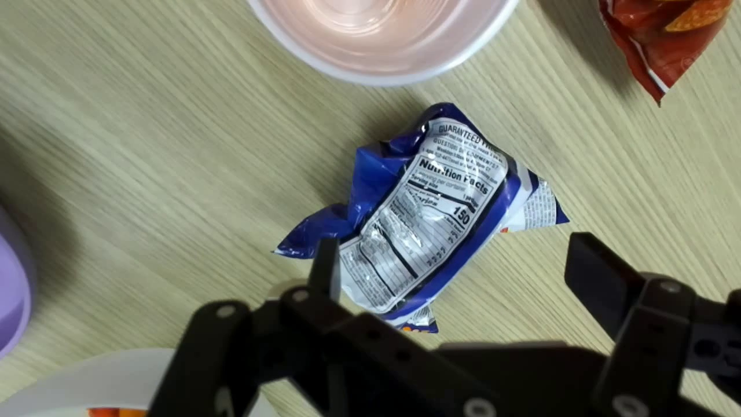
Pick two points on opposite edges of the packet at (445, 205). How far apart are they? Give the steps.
Real span ~ 11.1 cm
Endpoints: (361, 306), (495, 146)
Apparent span = sqrt((495 - 361)**2 + (306 - 146)**2) = 209 px
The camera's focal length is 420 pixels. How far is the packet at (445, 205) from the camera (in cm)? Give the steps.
Depth = focal length * real span / apparent span = 420 * 11.1 / 209 = 22.3 cm
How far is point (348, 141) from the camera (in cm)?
25.9
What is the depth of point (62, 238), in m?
0.257
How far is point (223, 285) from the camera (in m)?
0.281
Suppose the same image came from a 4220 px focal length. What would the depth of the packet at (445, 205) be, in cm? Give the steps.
Depth = focal length * real span / apparent span = 4220 * 11.1 / 209 = 224.1 cm
